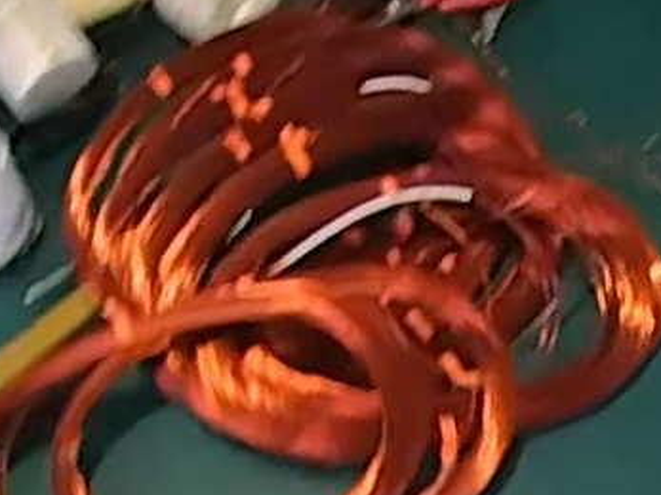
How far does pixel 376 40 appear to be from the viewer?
664mm

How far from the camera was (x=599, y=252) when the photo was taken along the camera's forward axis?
557 mm

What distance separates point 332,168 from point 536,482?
0.184 meters

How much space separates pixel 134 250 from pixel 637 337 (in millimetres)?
243

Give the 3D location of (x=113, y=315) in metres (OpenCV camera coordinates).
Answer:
(-0.096, 0.030, 0.544)

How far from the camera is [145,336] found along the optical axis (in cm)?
54.3

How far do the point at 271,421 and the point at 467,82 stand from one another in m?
0.200

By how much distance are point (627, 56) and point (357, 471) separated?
31.9cm

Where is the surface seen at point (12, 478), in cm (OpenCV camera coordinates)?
(-14.1, 10.3, 54.8)

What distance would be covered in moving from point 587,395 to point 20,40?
34.0 cm

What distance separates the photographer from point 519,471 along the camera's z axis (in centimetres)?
52.9

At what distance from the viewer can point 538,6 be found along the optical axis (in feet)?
2.396

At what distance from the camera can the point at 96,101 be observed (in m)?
0.689

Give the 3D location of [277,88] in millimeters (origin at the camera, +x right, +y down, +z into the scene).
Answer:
(-27, -81, 630)

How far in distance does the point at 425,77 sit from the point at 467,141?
69mm

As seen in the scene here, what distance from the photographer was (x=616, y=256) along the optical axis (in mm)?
553

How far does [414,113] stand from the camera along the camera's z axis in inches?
24.62

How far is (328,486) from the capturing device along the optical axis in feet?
1.725
